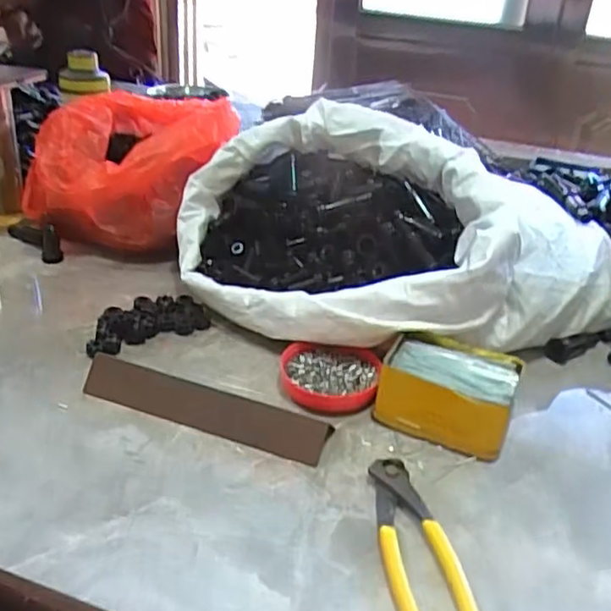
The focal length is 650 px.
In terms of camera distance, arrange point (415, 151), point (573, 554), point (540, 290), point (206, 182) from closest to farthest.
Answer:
point (573, 554)
point (540, 290)
point (415, 151)
point (206, 182)

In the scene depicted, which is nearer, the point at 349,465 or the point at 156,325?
the point at 349,465

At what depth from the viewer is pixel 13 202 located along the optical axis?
86.6 centimetres

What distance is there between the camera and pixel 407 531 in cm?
46.5

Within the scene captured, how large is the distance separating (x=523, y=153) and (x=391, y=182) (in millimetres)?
588

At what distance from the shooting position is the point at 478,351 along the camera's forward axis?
57.1 centimetres

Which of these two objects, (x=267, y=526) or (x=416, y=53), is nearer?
(x=267, y=526)

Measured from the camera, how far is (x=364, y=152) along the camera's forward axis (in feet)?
2.451

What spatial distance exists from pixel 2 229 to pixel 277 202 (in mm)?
373

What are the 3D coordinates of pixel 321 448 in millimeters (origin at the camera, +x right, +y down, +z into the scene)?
(12, 113, 516)

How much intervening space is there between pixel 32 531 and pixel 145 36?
1.707 m

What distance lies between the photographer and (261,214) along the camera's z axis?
75.8 cm

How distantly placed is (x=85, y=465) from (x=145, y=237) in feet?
1.170

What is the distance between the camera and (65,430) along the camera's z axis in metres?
0.525

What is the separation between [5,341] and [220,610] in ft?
1.262

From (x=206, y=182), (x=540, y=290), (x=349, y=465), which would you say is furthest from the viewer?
(x=206, y=182)

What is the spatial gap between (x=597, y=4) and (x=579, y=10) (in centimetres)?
5.3

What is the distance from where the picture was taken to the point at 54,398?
56.0 cm

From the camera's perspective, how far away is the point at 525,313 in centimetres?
61.0

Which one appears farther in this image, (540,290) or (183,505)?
(540,290)

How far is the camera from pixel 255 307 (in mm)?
632

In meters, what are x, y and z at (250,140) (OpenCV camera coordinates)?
(-0.063, -0.192, 0.757)

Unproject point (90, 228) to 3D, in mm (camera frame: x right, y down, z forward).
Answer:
(-260, -93, 787)
